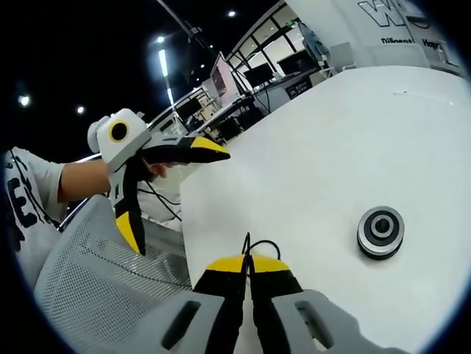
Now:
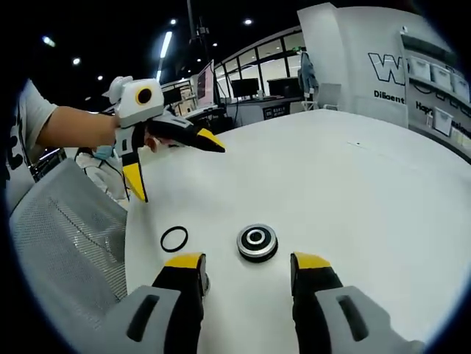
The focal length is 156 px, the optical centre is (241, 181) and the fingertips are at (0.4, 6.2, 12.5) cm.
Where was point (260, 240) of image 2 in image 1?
[388, 232]
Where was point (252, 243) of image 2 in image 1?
[379, 236]
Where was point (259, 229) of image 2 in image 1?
[385, 215]
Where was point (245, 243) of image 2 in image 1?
[369, 236]
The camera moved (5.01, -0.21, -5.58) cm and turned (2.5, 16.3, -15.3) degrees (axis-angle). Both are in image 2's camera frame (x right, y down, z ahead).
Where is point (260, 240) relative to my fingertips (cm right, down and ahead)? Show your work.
In image 1: (388, 232)
Lens distortion: too large to triangulate
Estimated depth ≈ 14.8 cm
Right of the camera ≈ 1.8 cm
Down from the camera ≈ 5.9 cm
Offset = (right, down, depth) - fingertips = (1.8, 5.9, 14.8) - (0.4, 6.2, 12.5) = (1.4, -0.3, 2.3) cm
If I closed now, would that point be between the fingertips? no
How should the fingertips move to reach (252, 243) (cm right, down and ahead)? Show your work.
In image 1: (379, 236)
Lens distortion: too large to triangulate
Estimated depth ≈ 14.7 cm
Right of the camera ≈ 1.1 cm
Down from the camera ≈ 6.2 cm
Offset = (right, down, depth) - fingertips = (1.1, 6.2, 14.7) - (0.4, 6.2, 12.5) = (0.7, 0.0, 2.2) cm
If I closed now, would that point be between the fingertips? no
